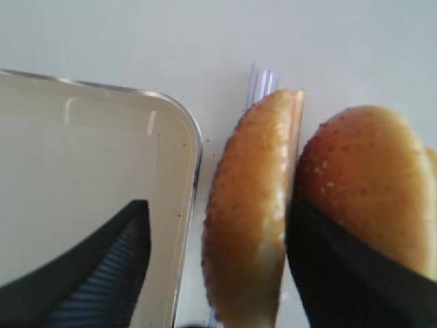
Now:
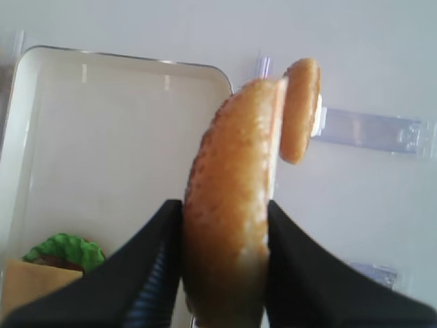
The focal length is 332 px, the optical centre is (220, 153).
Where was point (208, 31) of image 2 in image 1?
[155, 12]
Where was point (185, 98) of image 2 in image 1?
[118, 140]
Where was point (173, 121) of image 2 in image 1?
[98, 183]
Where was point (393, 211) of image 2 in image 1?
out of view
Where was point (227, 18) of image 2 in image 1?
out of view
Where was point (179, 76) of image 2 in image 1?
[104, 100]
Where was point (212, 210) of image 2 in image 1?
moved
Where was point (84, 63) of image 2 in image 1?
out of view
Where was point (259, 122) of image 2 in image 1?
moved
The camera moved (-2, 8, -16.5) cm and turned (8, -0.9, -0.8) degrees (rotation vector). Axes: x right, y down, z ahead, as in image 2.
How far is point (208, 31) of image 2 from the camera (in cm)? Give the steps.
Match in image 1: (155, 12)
Lens distortion: small
Without the rotation = (155, 12) rotated by (-8, 0.9, 0.8) degrees = (165, 63)
Disparity in x = 165 − 208 = -43 px
Pixels from centre = 165 − 220 = -55 px
Depth = (focal length × move right − pixels from centre × move ahead) / disparity = (332 × (-2) − (-55) × (-16.5)) / (-43) = (-664 − 907.5) / (-43) = -1571.5 / (-43) = 36.5 cm
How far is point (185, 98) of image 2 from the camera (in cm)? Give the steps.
Match in image 1: (118, 140)
Lens distortion: small
Without the rotation = (118, 140) rotated by (-8, 0.9, 0.8) degrees = (123, 185)
Disparity in y = 185 − 98 = 87 px
Pixels from centre = 185 − 153 = 32 px
Depth = (focal length × move down − pixels from centre × move ahead) / disparity = (332 × 8 − 32 × (-16.5)) / 87 = (2656 − (-528)) / 87 = 3184 / 87 = 36.6 cm
